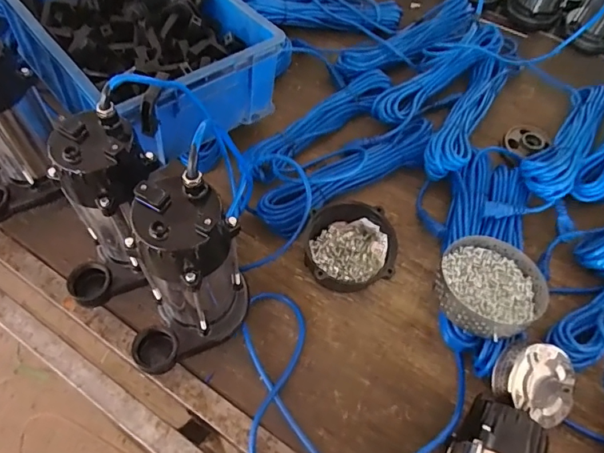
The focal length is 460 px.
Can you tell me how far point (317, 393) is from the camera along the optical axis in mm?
600

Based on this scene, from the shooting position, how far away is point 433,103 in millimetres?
900

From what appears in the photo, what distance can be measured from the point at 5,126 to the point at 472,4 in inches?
36.47

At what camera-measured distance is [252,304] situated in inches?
25.61

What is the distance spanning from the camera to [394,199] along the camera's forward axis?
788mm

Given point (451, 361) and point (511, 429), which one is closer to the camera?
point (511, 429)

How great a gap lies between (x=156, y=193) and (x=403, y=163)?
1.623 feet

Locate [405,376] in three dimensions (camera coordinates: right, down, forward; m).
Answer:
(0.140, 0.204, 0.628)

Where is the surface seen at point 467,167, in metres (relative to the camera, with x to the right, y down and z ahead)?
(0.270, -0.097, 0.762)

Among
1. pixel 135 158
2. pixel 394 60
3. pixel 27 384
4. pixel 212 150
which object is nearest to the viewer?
pixel 135 158

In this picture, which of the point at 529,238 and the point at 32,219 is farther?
the point at 529,238

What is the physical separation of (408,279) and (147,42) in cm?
55.1

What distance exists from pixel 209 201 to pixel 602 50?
3.212 feet

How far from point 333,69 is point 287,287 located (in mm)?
462

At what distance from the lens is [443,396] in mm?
610

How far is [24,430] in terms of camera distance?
1233 millimetres

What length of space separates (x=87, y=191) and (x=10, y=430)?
1.185 metres

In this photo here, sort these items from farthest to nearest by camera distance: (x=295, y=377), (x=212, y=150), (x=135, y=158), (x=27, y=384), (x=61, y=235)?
(x=27, y=384) → (x=212, y=150) → (x=61, y=235) → (x=295, y=377) → (x=135, y=158)

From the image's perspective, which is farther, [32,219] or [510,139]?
[510,139]

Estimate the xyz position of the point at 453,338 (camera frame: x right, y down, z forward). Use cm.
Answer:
(20.0, 14.8, 61.5)

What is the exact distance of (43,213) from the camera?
69.3 centimetres

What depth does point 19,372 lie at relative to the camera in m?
1.329

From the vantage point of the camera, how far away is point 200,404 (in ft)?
1.908
